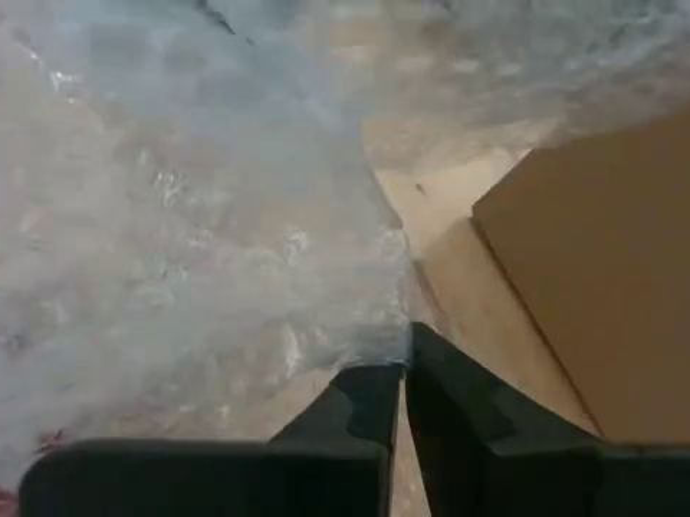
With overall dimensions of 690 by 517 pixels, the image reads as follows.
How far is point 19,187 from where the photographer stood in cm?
19.1

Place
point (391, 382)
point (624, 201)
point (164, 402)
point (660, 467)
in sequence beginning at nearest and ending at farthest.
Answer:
1. point (660, 467)
2. point (391, 382)
3. point (164, 402)
4. point (624, 201)

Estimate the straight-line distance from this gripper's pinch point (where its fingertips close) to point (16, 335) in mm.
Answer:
146

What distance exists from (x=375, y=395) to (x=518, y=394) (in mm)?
21

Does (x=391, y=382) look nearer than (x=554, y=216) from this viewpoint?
Yes

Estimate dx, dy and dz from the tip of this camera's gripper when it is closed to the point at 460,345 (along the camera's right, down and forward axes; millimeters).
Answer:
(57, 33, 170)

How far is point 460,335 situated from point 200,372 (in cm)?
16.6

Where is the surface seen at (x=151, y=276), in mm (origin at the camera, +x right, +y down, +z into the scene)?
(-75, 7, 183)

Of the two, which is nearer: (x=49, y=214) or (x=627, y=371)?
(x=49, y=214)

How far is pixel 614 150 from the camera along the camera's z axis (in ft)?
0.827

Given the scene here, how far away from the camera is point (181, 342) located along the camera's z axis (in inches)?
6.90

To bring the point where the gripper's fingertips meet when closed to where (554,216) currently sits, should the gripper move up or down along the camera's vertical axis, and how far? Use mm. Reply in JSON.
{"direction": "up", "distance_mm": 45}

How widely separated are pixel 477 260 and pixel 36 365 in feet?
0.865

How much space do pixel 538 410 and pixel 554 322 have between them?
0.824 ft

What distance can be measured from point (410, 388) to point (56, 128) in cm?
19.6

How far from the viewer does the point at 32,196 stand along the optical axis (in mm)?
190

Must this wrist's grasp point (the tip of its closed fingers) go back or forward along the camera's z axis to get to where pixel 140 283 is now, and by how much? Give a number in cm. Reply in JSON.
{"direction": "forward", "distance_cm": 7.3}

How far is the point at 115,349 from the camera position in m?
0.175

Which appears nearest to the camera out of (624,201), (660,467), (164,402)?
(660,467)

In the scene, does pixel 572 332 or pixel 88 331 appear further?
pixel 572 332

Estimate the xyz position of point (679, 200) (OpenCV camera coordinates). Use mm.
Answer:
(167, -29, 228)

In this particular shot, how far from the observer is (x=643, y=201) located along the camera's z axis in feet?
0.795

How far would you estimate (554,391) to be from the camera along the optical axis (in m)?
0.291

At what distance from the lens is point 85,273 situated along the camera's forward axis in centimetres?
18.1

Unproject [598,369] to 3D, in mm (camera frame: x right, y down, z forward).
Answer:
(151, 66, 272)

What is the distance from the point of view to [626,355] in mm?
258

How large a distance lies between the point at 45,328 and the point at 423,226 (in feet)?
0.756
